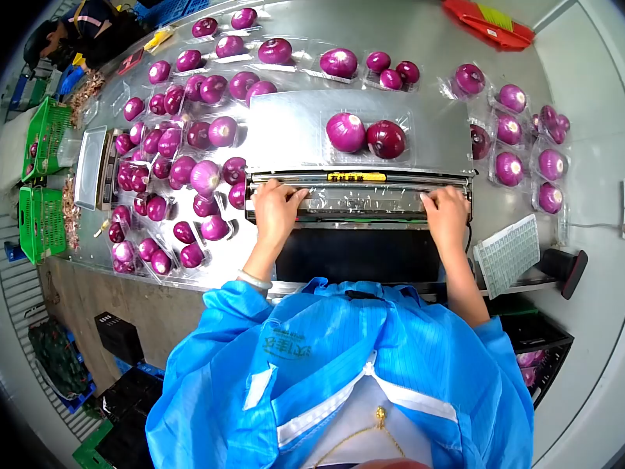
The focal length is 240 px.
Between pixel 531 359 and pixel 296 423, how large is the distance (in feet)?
2.652

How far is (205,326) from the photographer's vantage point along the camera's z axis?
1.113ft

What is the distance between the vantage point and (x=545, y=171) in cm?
44.3

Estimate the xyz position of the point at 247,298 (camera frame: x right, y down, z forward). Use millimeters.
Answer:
(-108, 105, 379)

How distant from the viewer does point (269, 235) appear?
0.413m

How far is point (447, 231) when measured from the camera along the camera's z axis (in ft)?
1.253

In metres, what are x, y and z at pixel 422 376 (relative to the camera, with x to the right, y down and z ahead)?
(0.104, 0.139, 0.185)

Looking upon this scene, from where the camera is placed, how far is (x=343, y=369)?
0.187m

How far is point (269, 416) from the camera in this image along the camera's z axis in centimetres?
13.7

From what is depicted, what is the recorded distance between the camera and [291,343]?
0.789 feet

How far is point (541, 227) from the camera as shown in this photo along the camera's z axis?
73.6 cm

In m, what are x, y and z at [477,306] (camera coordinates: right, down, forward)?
(0.291, 0.129, 0.338)

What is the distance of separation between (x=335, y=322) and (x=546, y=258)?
0.861m

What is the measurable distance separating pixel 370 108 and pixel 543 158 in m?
0.577

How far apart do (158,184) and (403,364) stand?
0.879m

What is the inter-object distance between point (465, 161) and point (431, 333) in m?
0.384

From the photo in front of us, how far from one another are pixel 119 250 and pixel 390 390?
847mm

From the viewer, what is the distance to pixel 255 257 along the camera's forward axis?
412 millimetres
